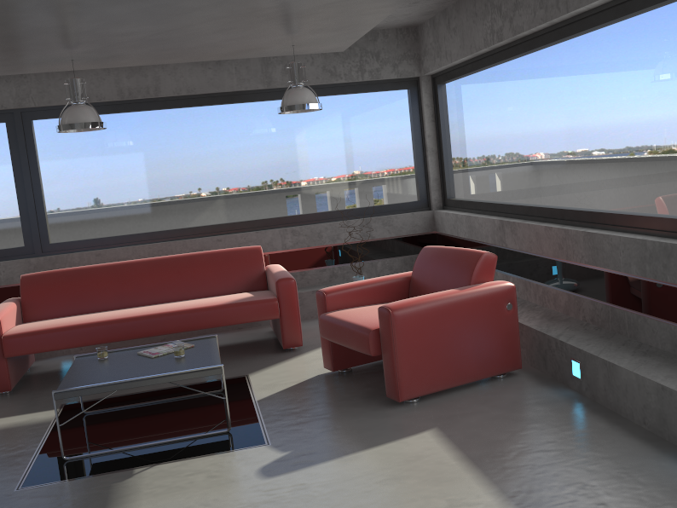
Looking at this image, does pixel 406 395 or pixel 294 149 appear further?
pixel 294 149

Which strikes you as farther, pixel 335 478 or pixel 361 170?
pixel 361 170

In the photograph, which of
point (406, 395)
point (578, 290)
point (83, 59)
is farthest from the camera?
point (83, 59)

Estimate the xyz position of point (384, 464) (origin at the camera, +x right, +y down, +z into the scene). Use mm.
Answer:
(244, 1122, 4039)

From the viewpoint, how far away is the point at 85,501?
3992 mm

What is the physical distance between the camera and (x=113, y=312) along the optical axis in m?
6.67

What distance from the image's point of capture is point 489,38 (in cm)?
641

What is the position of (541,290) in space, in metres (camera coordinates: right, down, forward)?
(1.64, 0.29, 6.04)

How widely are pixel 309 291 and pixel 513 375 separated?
10.2 feet

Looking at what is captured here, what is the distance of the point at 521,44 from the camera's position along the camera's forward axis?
20.1ft

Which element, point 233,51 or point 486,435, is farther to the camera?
point 233,51

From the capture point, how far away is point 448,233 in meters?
8.11

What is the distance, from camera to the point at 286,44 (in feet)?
21.0

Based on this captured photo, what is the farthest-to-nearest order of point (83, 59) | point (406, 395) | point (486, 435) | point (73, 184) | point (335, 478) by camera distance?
point (73, 184) → point (83, 59) → point (406, 395) → point (486, 435) → point (335, 478)

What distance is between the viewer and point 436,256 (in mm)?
5764

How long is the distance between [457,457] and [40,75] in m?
5.79

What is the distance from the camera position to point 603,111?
5168mm

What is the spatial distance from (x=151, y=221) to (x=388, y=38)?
322 cm

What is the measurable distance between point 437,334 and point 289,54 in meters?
3.28

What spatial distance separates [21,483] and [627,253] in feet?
12.7

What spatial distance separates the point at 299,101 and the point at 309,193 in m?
2.07

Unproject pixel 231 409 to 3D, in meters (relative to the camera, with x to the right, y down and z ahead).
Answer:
(-0.74, 1.08, 5.26)

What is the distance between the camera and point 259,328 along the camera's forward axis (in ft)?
25.7
